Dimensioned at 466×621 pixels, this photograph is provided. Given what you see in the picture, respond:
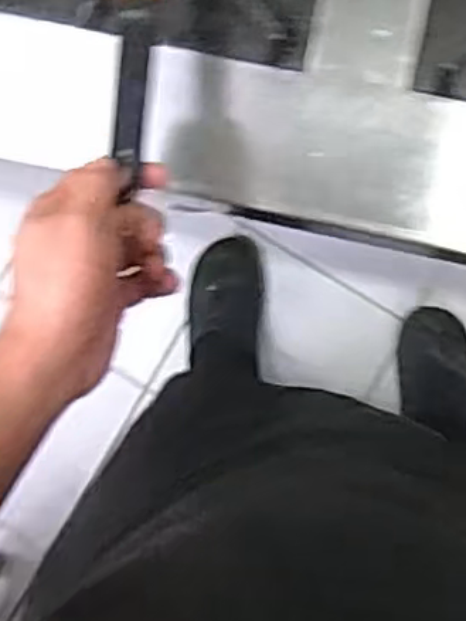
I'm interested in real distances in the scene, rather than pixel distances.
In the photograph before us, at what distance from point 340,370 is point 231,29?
863mm

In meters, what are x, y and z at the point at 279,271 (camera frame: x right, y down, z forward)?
(0.074, -0.063, 1.381)

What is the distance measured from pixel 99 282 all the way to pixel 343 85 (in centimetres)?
22.2

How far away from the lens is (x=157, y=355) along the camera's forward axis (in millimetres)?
1466

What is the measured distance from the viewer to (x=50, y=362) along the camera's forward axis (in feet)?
1.397

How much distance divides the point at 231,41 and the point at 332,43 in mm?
68

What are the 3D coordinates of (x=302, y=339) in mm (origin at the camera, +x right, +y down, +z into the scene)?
(109, 42, 1382)

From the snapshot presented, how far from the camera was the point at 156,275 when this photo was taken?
0.492 metres

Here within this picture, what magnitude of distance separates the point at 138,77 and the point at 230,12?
0.099 meters

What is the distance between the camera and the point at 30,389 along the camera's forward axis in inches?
16.61

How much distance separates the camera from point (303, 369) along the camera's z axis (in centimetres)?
138.3

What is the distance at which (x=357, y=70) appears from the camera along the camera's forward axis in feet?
1.816

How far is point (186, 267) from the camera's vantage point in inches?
55.07

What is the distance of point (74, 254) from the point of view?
1.425ft

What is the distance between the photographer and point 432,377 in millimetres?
1349

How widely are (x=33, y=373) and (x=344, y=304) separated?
97.7 centimetres

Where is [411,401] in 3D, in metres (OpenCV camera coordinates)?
(0.272, 0.135, 1.354)
